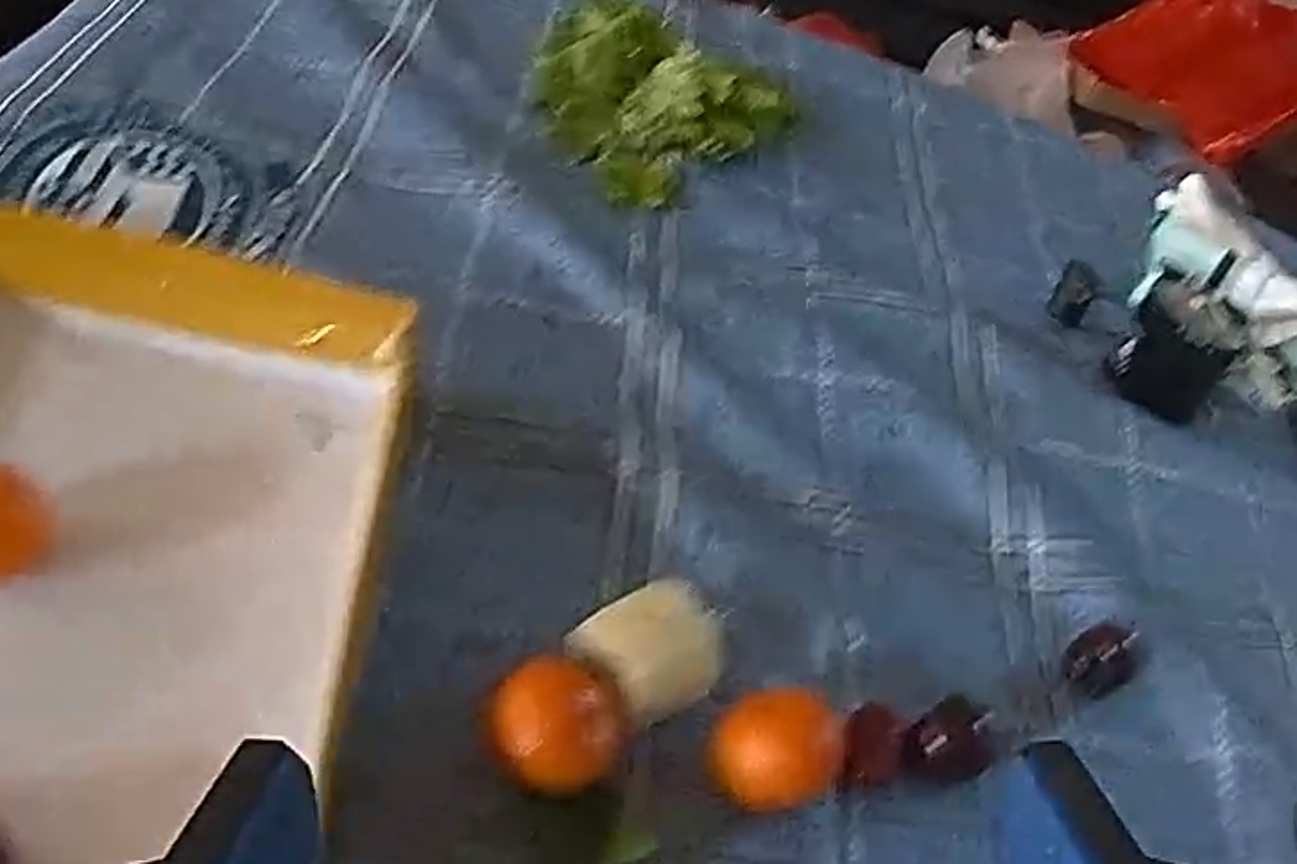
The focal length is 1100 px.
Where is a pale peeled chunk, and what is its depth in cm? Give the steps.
Location: (651, 651)
Edge pixels: (614, 600), (699, 702)
Apparent span = sqrt((699 - 614)**2 + (702 - 600)**2) = 133 px
Real span ~ 3.8 cm
Depth = focal length * real span / apparent span = 1100 * 3.8 / 133 = 31.4 cm
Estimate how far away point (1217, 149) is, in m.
1.213
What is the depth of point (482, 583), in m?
0.343
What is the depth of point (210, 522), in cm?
32.4
